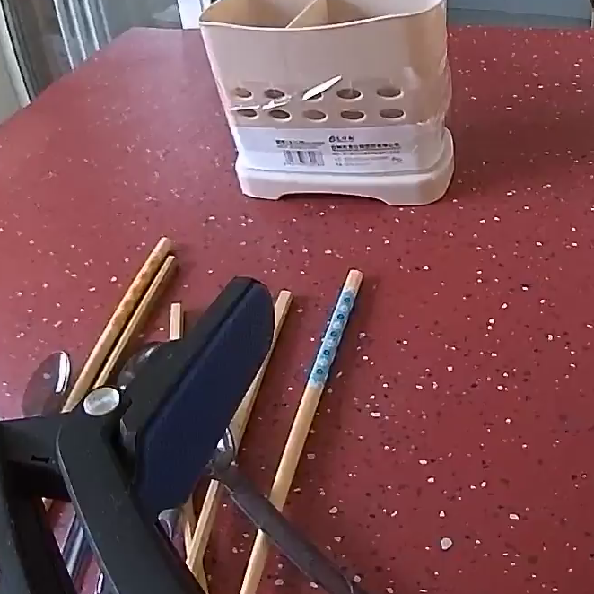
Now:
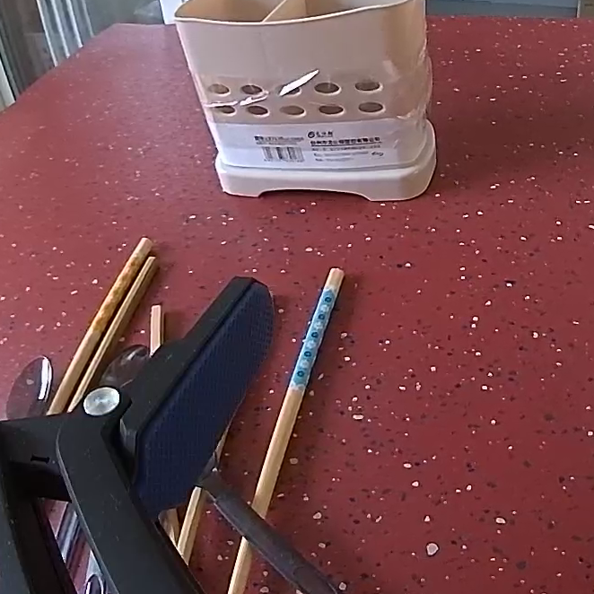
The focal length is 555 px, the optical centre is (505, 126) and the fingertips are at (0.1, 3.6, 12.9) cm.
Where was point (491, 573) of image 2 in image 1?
[503, 568]
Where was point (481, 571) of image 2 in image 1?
[493, 565]
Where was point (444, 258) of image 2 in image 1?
[461, 262]
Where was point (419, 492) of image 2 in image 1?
[434, 488]
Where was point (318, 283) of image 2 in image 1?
[337, 284]
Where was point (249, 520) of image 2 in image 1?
[266, 514]
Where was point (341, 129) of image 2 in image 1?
[361, 134]
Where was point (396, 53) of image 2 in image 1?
[417, 61]
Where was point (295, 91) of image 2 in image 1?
[318, 96]
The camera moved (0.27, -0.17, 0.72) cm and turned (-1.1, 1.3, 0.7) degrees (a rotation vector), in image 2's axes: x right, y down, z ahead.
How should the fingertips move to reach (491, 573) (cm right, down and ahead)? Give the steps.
Same point in image 1: (503, 568)
Lens distortion: too large to triangulate
Estimated depth ~ 14.8 cm
Right of the camera ~ -0.5 cm
Down from the camera ~ 15.8 cm
Offset = (right, down, depth) - fingertips = (-0.5, 15.8, 14.8) - (0.1, 3.6, 12.9) = (-0.6, 12.2, 1.9) cm
Between the fingers? no
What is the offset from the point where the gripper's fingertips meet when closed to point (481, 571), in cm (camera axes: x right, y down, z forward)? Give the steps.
Same point in image 1: (493, 565)
Lens distortion: too large to triangulate
Estimated depth ~ 14.9 cm
Right of the camera ~ -0.9 cm
Down from the camera ~ 15.7 cm
Offset = (right, down, depth) - fingertips = (-0.9, 15.7, 14.9) - (0.1, 3.6, 12.9) = (-1.0, 12.1, 2.0) cm
Between the fingers? no
